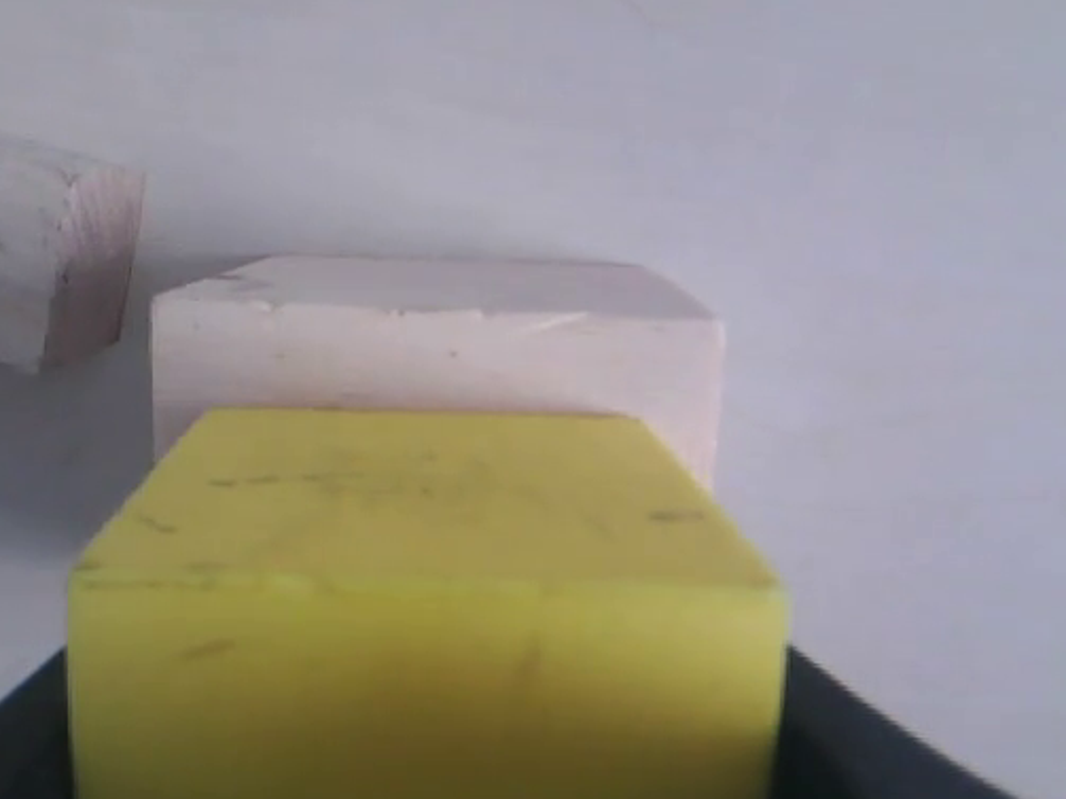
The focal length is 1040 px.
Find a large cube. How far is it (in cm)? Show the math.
Position in the image: (422, 679)
Edges: (70, 677), (780, 677)
Apparent span = 780 - 70 = 710 px
True span ~ 5.6 cm
Depth = focal length * true span / apparent span = 1040 * 5.6 / 710 = 8.2 cm
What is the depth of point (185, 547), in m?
0.089
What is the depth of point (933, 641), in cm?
22.8
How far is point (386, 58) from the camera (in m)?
0.218
